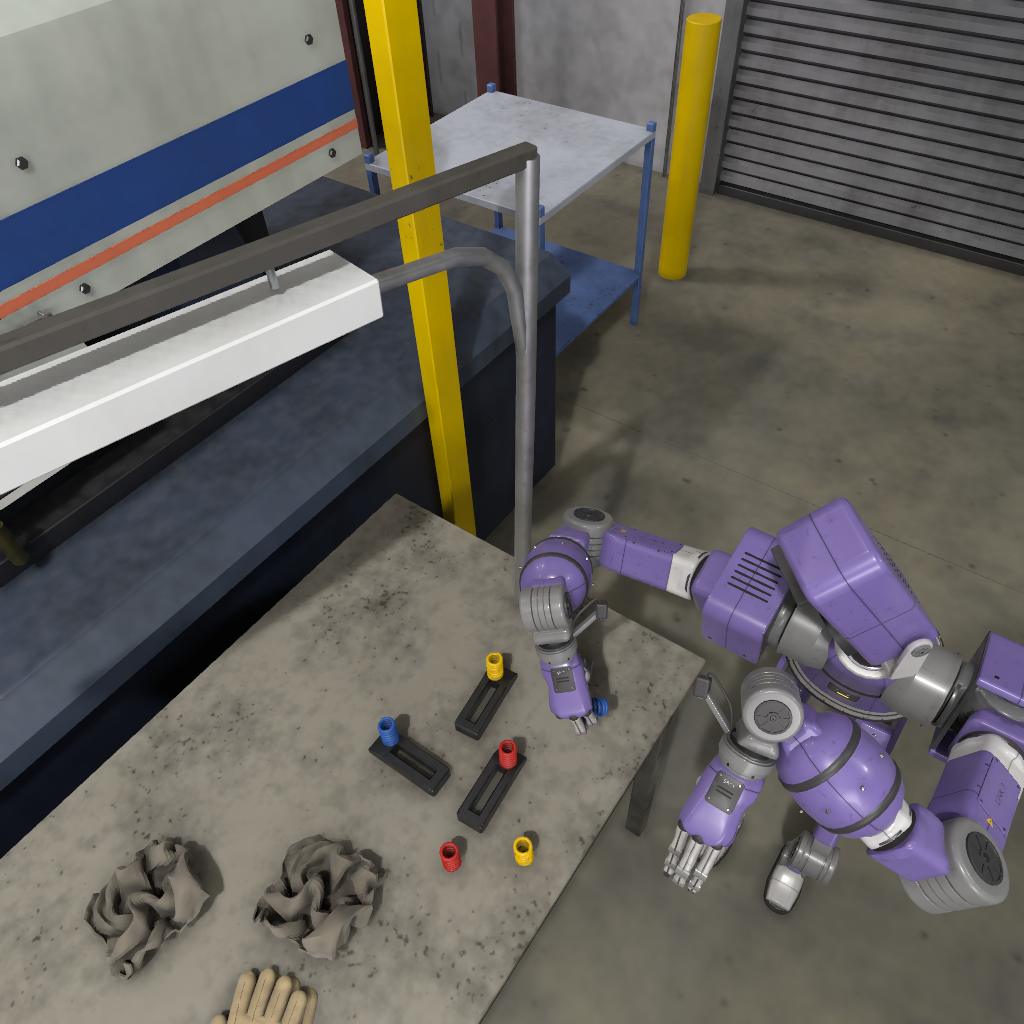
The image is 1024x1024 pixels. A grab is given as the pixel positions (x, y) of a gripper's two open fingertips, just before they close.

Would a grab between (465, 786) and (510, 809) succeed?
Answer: Yes

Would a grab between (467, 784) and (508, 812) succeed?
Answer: Yes

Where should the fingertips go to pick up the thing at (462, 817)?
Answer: [[476, 774], [508, 804]]

